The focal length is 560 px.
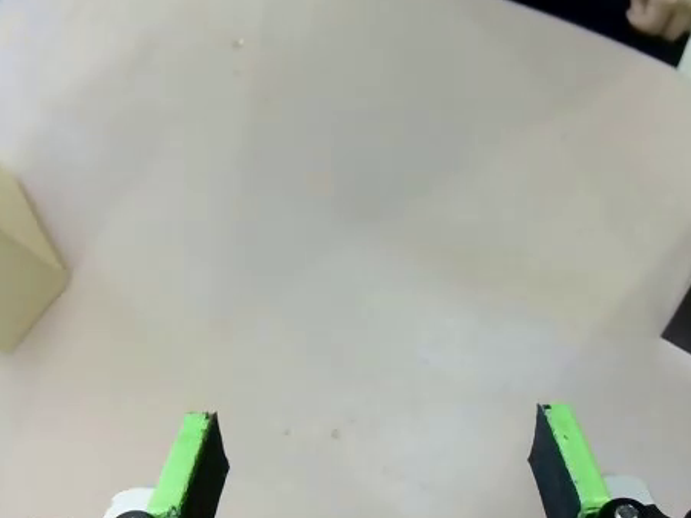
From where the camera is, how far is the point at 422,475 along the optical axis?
24.8 cm

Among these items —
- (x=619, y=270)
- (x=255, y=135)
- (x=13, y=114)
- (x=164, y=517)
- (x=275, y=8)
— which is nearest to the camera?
(x=164, y=517)

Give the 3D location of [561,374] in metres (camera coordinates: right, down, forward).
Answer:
(0.103, 0.055, 0.250)

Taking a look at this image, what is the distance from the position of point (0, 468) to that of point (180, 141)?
0.274 m

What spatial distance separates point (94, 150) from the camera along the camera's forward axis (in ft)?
1.430

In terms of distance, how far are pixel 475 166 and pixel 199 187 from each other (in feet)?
0.606

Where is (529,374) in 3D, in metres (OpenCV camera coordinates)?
(0.088, 0.055, 0.255)

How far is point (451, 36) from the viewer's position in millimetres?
375

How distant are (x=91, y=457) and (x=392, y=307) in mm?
205

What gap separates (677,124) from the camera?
291mm

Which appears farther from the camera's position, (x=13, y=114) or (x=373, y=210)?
(x=13, y=114)

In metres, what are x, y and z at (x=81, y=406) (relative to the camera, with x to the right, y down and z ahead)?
(-0.169, 0.093, 0.323)

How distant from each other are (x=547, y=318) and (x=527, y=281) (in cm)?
2.3

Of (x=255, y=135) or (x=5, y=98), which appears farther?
(x=5, y=98)

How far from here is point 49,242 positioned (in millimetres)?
402

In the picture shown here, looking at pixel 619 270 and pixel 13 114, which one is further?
pixel 13 114

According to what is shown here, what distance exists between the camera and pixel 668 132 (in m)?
0.291

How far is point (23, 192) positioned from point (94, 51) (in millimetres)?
176

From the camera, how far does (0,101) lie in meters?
0.551

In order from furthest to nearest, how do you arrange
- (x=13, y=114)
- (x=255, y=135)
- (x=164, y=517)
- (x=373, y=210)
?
(x=13, y=114) → (x=255, y=135) → (x=373, y=210) → (x=164, y=517)

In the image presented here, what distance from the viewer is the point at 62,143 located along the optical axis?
46.0cm

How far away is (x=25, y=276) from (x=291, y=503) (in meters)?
0.240

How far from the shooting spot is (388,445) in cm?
25.9
